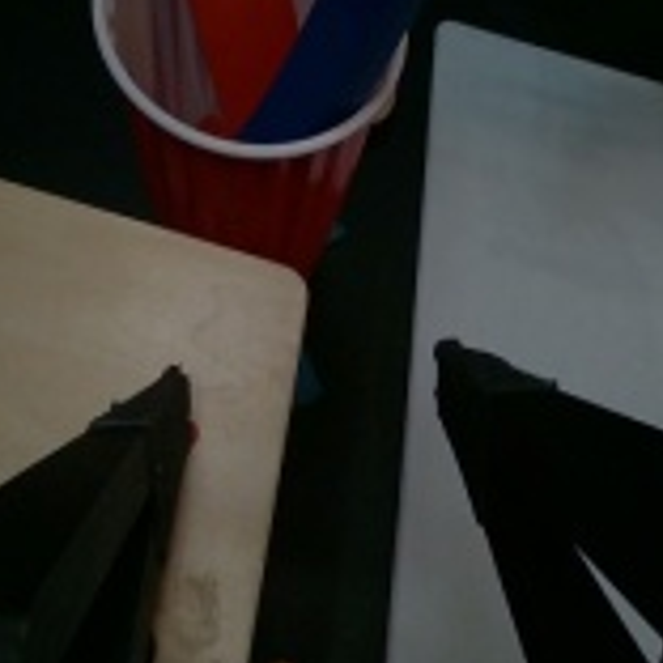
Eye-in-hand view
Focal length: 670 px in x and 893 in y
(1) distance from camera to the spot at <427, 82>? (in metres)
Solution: 0.351 metres.
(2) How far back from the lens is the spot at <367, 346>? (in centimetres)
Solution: 28.9 centimetres.
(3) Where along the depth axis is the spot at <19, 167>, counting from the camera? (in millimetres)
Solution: 289 millimetres.
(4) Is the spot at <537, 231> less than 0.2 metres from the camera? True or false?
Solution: False.
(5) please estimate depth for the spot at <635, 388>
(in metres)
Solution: 0.299 metres.
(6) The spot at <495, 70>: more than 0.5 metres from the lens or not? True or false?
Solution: False.
